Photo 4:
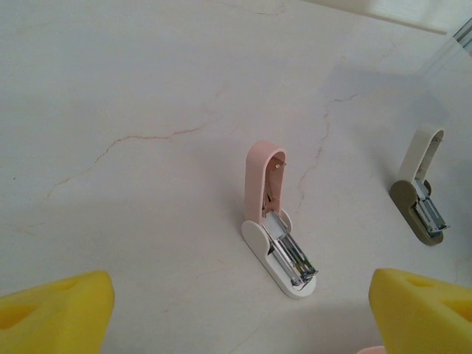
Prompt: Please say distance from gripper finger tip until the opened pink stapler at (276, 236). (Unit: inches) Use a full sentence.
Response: The straight-line distance between the gripper tips and the opened pink stapler at (276, 236) is 4.3 inches.

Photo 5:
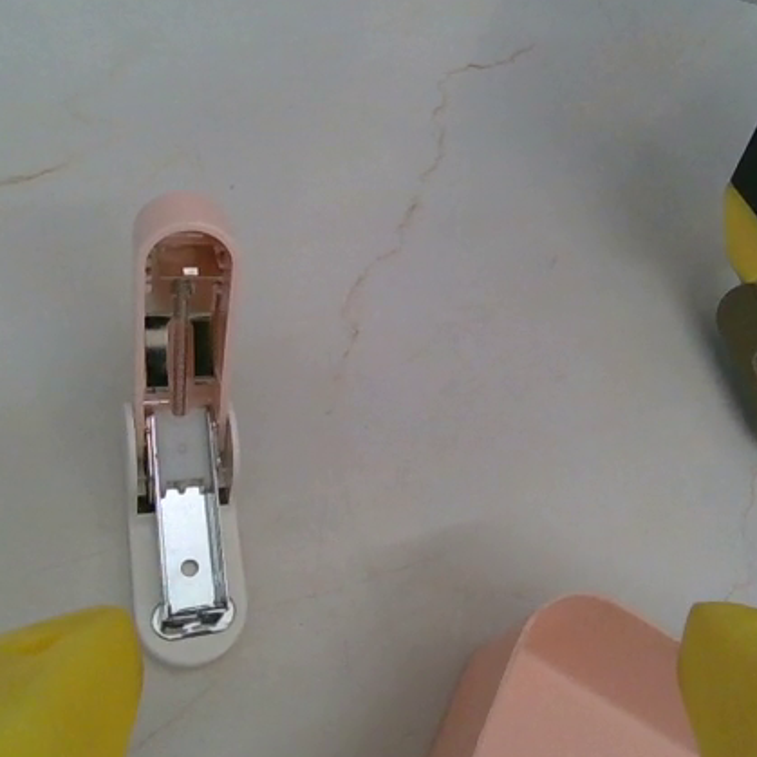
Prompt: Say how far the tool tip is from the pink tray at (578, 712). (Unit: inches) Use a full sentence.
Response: The pink tray at (578, 712) is located 5.2 inches from the end effector's fingertips.

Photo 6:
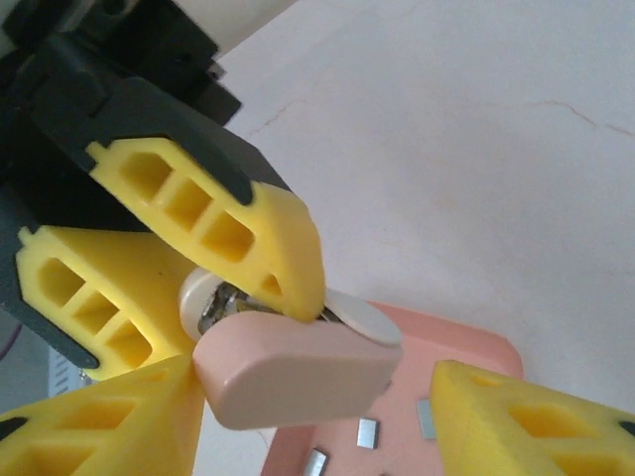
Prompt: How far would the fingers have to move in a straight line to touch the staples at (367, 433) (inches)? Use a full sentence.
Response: The gap from the gripper tips to the staples at (367, 433) is around 7.5 inches.

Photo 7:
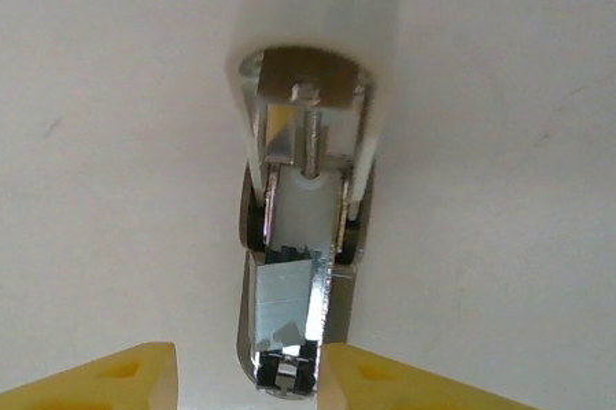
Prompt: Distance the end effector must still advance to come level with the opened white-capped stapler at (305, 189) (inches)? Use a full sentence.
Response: The gripper's remaining advance to be level with the opened white-capped stapler at (305, 189) is 1.2 inches.

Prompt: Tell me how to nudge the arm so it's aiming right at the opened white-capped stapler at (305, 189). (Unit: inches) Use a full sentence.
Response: The end effector points straight at the opened white-capped stapler at (305, 189) after shifting 0.5 inches to the right and 0.7 inches up.

